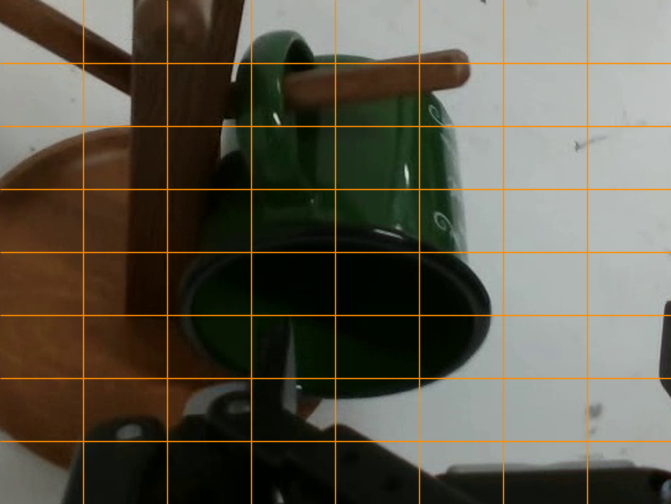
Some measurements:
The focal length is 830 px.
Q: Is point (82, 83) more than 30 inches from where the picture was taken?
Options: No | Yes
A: No
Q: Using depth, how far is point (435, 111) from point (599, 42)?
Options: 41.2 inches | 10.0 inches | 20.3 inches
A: 10.0 inches
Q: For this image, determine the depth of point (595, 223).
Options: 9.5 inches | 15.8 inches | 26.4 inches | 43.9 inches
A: 15.8 inches
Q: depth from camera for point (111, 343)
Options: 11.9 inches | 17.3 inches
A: 11.9 inches
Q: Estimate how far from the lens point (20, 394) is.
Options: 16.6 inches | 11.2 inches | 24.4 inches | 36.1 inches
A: 11.2 inches
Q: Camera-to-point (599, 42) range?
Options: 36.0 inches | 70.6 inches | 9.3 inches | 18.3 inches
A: 18.3 inches
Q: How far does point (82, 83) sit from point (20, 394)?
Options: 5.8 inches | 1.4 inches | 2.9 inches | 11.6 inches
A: 5.8 inches
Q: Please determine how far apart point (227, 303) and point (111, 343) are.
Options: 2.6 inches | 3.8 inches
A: 2.6 inches
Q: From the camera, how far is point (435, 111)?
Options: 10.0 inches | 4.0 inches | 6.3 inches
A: 10.0 inches
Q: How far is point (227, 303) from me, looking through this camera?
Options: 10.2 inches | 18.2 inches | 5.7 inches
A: 10.2 inches
